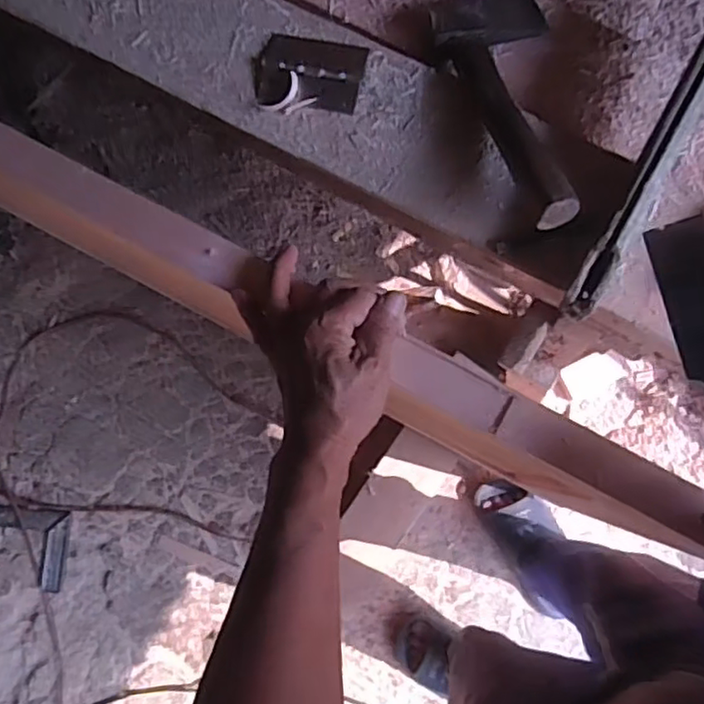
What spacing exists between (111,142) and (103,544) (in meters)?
0.816

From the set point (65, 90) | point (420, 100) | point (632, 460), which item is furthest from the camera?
point (65, 90)

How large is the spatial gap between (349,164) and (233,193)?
0.726 metres

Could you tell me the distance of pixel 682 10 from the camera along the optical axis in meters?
0.683

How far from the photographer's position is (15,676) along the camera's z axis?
49.65 inches

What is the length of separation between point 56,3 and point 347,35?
31.2 cm

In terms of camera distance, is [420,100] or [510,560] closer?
[420,100]

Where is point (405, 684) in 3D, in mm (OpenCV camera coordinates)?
(101, 626, 1196)

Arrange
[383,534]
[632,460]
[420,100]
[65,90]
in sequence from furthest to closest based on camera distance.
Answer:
[65,90], [383,534], [420,100], [632,460]

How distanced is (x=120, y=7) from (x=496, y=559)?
1.062m

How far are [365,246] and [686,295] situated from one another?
0.927 m

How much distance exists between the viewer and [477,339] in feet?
4.215

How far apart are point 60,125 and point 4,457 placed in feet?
2.244

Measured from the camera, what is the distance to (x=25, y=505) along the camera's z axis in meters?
1.301

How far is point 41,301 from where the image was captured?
1.378m

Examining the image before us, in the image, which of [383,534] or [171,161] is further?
[171,161]

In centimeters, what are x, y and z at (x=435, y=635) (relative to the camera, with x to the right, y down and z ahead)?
(15.4, 52.2, 117.2)

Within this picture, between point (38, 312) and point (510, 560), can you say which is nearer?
point (510, 560)

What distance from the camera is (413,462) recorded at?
4.021ft

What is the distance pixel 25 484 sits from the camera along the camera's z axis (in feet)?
4.310

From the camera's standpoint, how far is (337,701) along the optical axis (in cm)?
35.2

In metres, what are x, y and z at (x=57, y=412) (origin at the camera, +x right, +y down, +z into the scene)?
(-0.603, 0.124, 1.337)

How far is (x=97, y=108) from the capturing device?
131.1 centimetres
